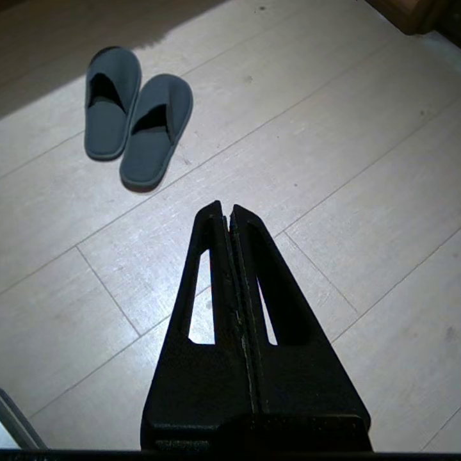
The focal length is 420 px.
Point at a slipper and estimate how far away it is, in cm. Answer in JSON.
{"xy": [114, 72], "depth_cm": 81.4}
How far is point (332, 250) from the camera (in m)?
0.746
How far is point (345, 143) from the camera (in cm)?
83.9
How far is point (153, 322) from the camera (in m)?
0.680
